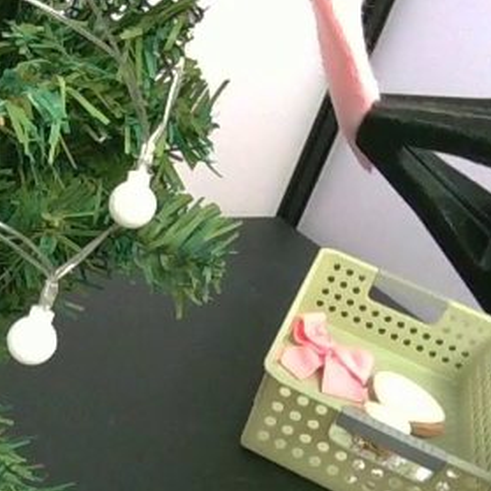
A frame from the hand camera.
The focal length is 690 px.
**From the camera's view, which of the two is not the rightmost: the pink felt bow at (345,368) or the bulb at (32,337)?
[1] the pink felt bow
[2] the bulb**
2

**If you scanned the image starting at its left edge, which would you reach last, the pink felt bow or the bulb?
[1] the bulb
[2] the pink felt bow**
2

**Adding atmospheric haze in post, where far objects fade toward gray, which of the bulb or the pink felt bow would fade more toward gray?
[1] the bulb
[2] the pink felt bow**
2

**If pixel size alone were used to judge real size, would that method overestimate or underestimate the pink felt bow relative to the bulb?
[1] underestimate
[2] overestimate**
1

